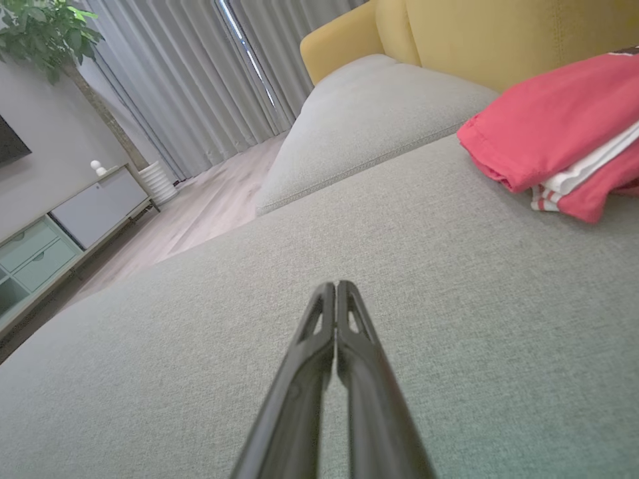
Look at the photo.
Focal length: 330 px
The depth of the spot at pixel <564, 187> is 0.20 m.
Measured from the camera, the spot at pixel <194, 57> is 3.43 m away.
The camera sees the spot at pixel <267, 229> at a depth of 0.41 m.
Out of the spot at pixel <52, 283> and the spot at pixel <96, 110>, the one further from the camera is the spot at pixel <96, 110>.
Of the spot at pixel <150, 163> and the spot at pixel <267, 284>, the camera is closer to the spot at pixel <267, 284>.
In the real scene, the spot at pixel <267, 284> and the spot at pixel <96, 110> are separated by 3.76 m, point to point.
